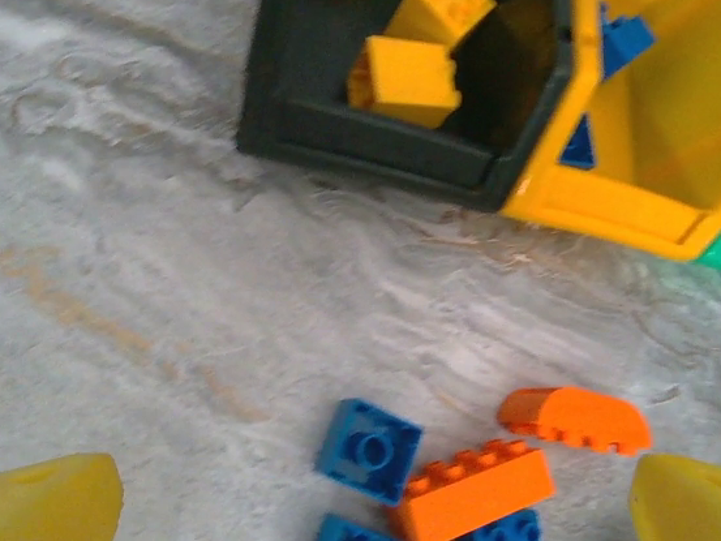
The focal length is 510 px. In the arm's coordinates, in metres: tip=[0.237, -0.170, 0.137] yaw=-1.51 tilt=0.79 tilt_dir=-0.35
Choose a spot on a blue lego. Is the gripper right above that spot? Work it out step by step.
Blue lego: pixel (368, 450)
Where the gripper would land: (260, 453)
Offset right in the image ≈ 0.040 m
Offset up in the image ≈ 0.001 m
Image right, in the arm's axes = (cos(yaw), sin(yaw)) = (cos(-1.51), sin(-1.51)) = (0.061, -0.998)
Image up, in the arm's axes = (-sin(yaw), cos(yaw)) = (0.998, 0.061)
Move = offset right × image right + offset up × image up = 0.040 × (0.061, -0.998) + 0.001 × (0.998, 0.061) = (0.003, -0.040) m
Target = tip + move = (0.237, -0.170) + (0.003, -0.040) = (0.240, -0.210) m
Length of the move = √(0.003² + (-0.040)²) = 0.040 m
Lined up (within 0.02 m)? 0.040 ≥ 0.02, so no
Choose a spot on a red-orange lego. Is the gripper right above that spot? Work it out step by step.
Red-orange lego: pixel (493, 482)
Where the gripper would land: (260, 453)
Offset right in the image ≈ 0.087 m
Offset up in the image ≈ -0.012 m
Image right, in the arm's axes = (cos(yaw), sin(yaw)) = (cos(-1.51), sin(-1.51)) = (0.061, -0.998)
Image up, in the arm's axes = (-sin(yaw), cos(yaw)) = (0.998, 0.061)
Move = offset right × image right + offset up × image up = 0.087 × (0.061, -0.998) + (-0.012) × (0.998, 0.061) = (-0.007, -0.088) m
Target = tip + move = (0.237, -0.170) + (-0.007, -0.088) = (0.230, -0.258) m
Length of the move = √((-0.007)² + (-0.088)²) = 0.088 m
Lined up (within 0.02 m)? 0.088 ≥ 0.02, so no
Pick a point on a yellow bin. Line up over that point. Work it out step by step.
Yellow bin: pixel (683, 121)
Where the gripper would land: (260, 453)
Offset right in the image ≈ 0.215 m
Offset up in the image ≈ 0.171 m
Image right, in the arm's axes = (cos(yaw), sin(yaw)) = (cos(-1.51), sin(-1.51)) = (0.061, -0.998)
Image up, in the arm's axes = (-sin(yaw), cos(yaw)) = (0.998, 0.061)
Move = offset right × image right + offset up × image up = 0.215 × (0.061, -0.998) + 0.171 × (0.998, 0.061) = (0.184, -0.204) m
Target = tip + move = (0.237, -0.170) + (0.184, -0.204) = (0.421, -0.374) m
Length of the move = √(0.184² + (-0.204)²) = 0.275 m
Lined up to begin with (within 0.02 m)? 0.275 ≥ 0.02, so no
